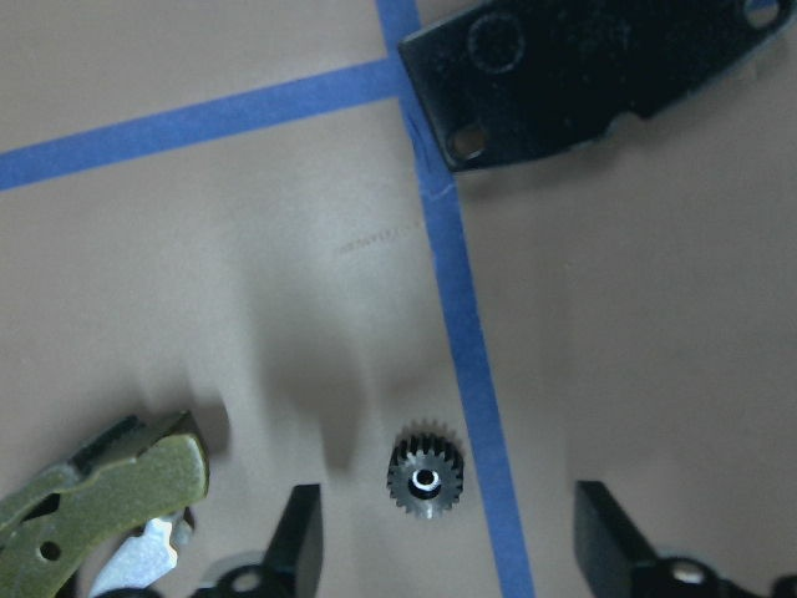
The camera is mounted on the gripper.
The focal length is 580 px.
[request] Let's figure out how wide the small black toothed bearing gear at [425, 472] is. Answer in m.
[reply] 0.021
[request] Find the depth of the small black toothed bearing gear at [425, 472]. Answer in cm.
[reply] 16.5
